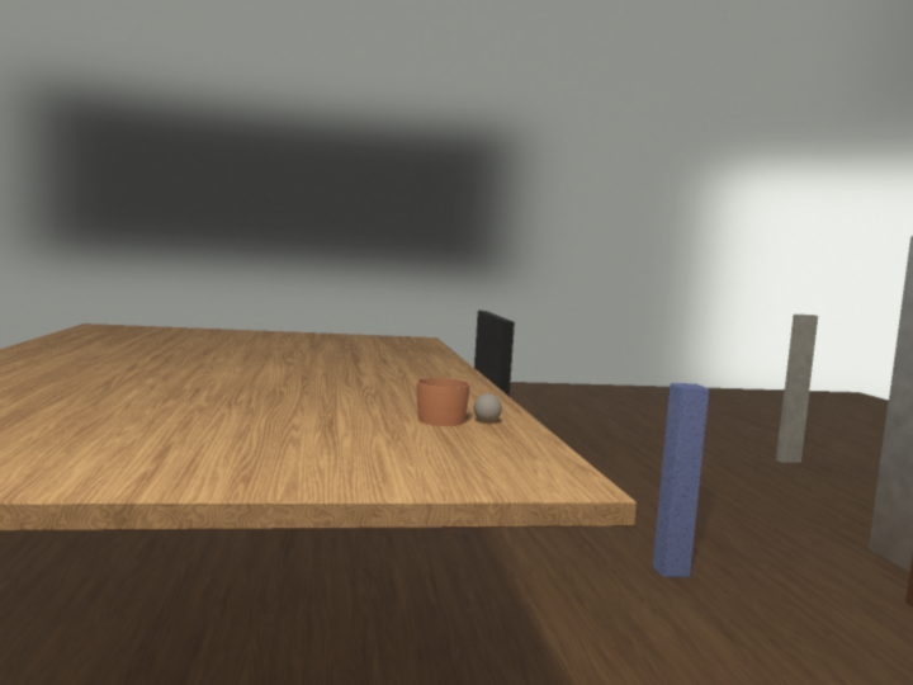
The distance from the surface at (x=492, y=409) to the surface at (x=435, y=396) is 10 cm.
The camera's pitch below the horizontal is 7 degrees.
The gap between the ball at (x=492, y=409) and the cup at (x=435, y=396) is 1 cm.
